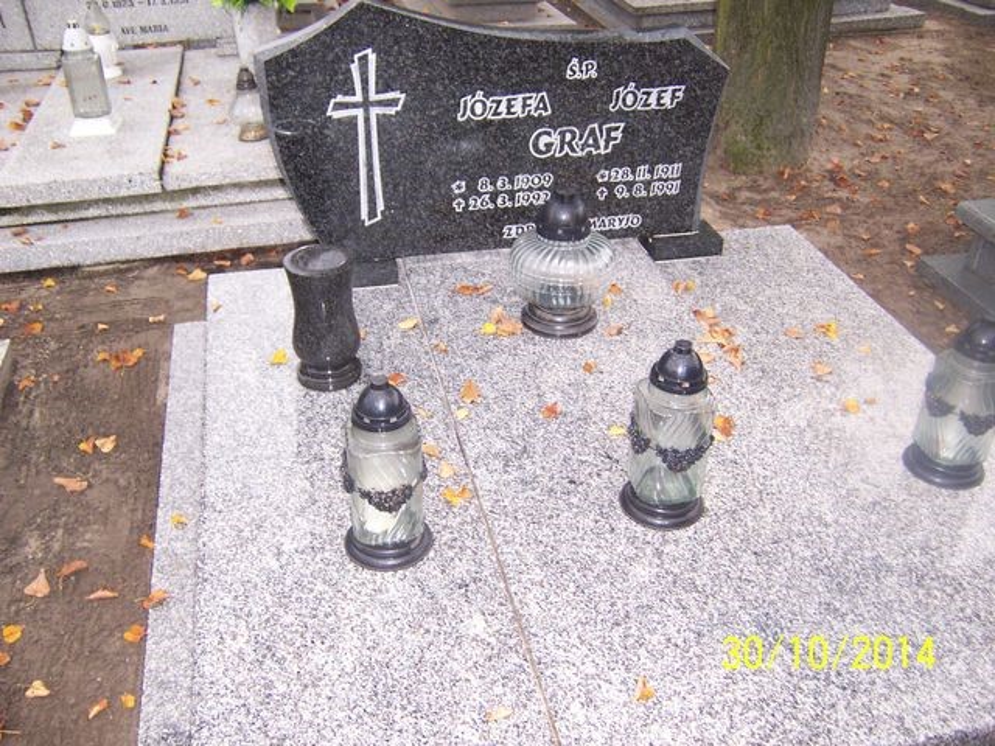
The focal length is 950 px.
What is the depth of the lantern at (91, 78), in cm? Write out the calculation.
Edges: (77, 21), (92, 136)
Real span ≈ 38.9 cm
Span in the image = √((92 − 77)² + (136 − 21)²) = 116 px
Depth = focal length × real span ÷ span in the image = 950 × 38.9 ÷ 116 = 318.6 cm
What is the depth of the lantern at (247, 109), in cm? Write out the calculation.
Edges: (240, 67), (256, 141)
Real span ≈ 25.4 cm
Span in the image = √((256 − 240)² + (141 − 67)²) = 76 px
Depth = focal length × real span ÷ span in the image = 950 × 25.4 ÷ 76 = 317.5 cm
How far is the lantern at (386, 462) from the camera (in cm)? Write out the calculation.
Edges: (383, 377), (388, 571)
Real span ≈ 30.2 cm
Span in the image = √((388 − 383)² + (571 − 377)²) = 194 px
Depth = focal length × real span ÷ span in the image = 950 × 30.2 ÷ 194 = 147.9 cm
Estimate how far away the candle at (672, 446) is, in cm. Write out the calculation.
Edges: (681, 338), (659, 529)
Real span ≈ 31.8 cm
Span in the image = √((681 − 659)² + (529 − 338)²) = 192 px
Depth = focal length × real span ÷ span in the image = 950 × 31.8 ÷ 192 = 157.3 cm
